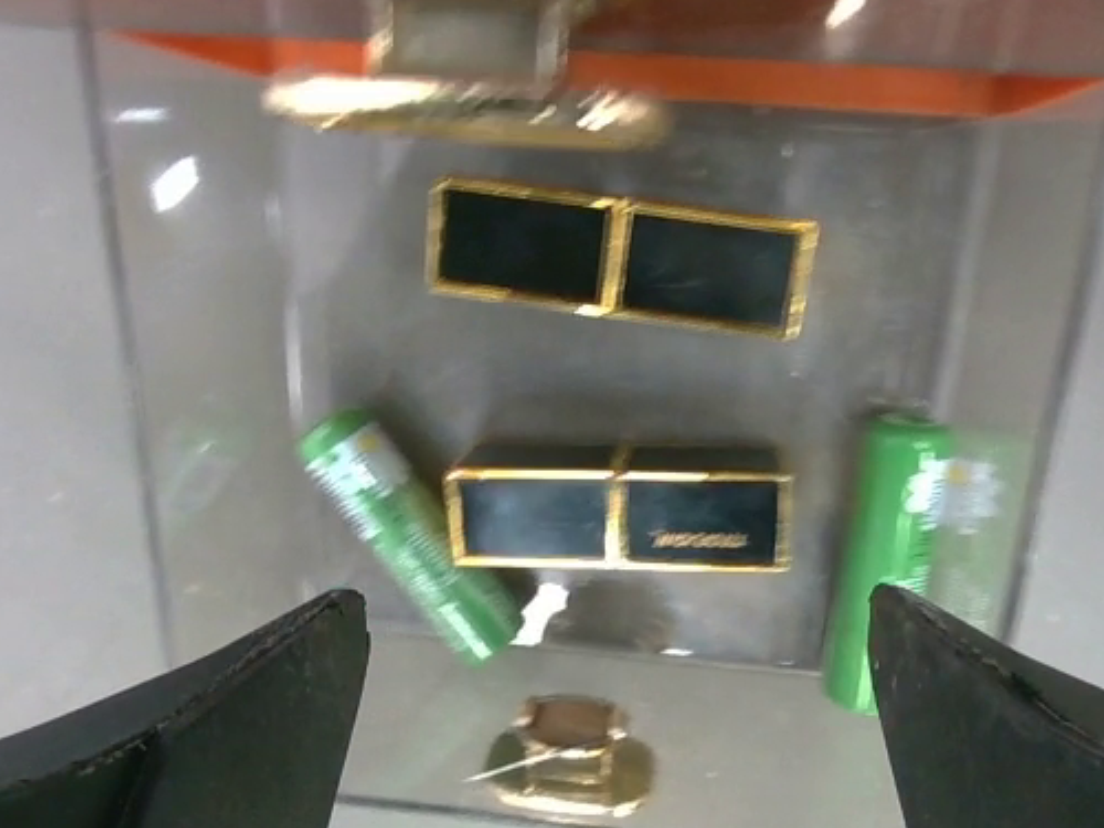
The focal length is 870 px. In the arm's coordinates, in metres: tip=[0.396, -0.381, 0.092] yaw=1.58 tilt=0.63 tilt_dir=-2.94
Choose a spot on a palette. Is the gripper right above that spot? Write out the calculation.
Palette: at (619, 513)
Going straight down, the gripper lands at: (640, 540)
Offset right in the image ~ -0.005 m
Offset up in the image ~ 0.006 m
Image right, in the arm's axes = (cos(yaw), sin(yaw)) = (cos(1.58), sin(1.58)) = (-0.009, 1.000)
Image up, in the arm's axes = (-sin(yaw), cos(yaw)) = (-1.000, -0.009)
Move = offset right * image right + offset up * image up = -0.005 * (-0.009, 1.000) + 0.006 * (-1.000, -0.009) = (-0.006, -0.005) m
Goal = tip + move = (0.396, -0.381) + (-0.006, -0.005) = (0.390, -0.386) m
Distance to move = sqrt((-0.006)**2 + (-0.005)**2) = 0.008 m
Lined up (within 0.02 m)? 0.008 < 0.02, so yes
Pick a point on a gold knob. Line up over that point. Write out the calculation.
Gold knob: at (568, 760)
Going straight down, the gripper lands at: (640, 540)
Offset right in the image ~ -0.014 m
Offset up in the image ~ -0.048 m
Image right, in the arm's axes = (cos(yaw), sin(yaw)) = (cos(1.58), sin(1.58)) = (-0.009, 1.000)
Image up, in the arm's axes = (-sin(yaw), cos(yaw)) = (-1.000, -0.009)
Move = offset right * image right + offset up * image up = -0.014 * (-0.009, 1.000) + (-0.048) * (-1.000, -0.009) = (0.048, -0.014) m
Goal = tip + move = (0.396, -0.381) + (0.048, -0.014) = (0.444, -0.395) m
Distance to move = sqrt(0.048**2 + (-0.014)**2) = 0.050 m
Already lined up (within 0.02 m)? 0.050 >= 0.02, so no
